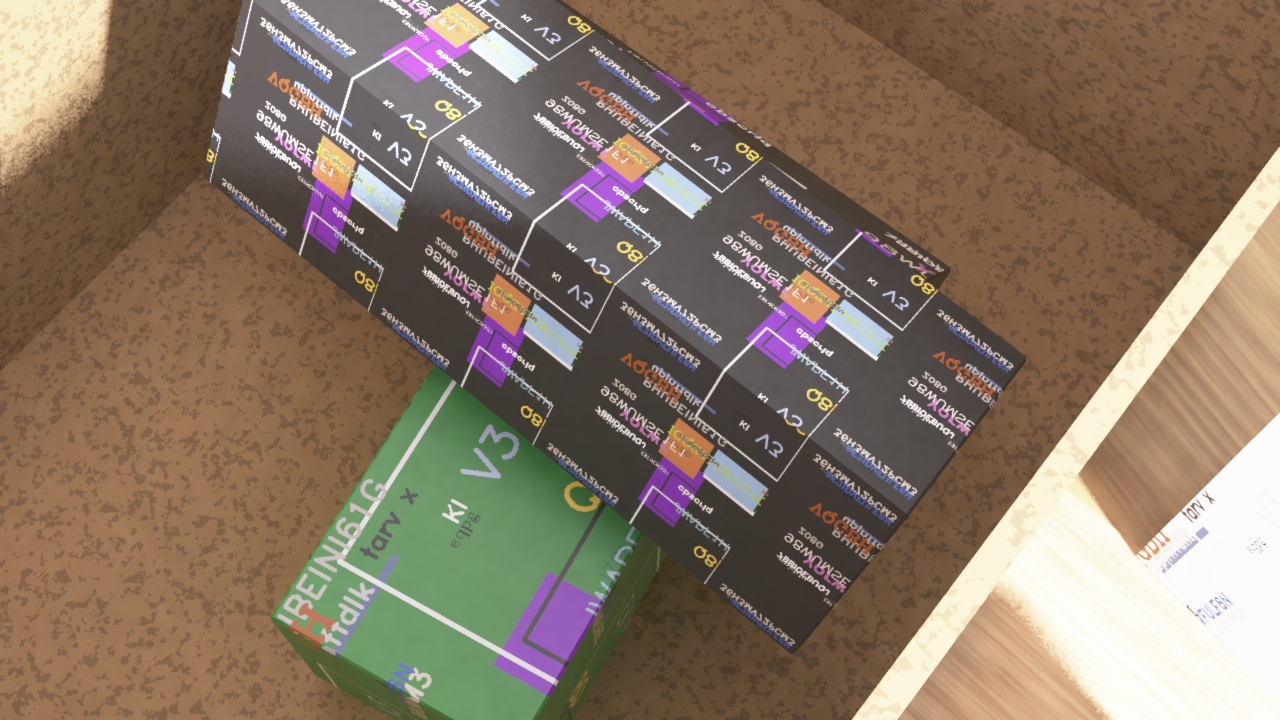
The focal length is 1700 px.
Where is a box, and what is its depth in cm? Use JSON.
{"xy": [611, 281], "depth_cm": 40.3}
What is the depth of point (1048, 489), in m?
0.318
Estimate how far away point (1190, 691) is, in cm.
52.3
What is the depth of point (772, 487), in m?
0.408
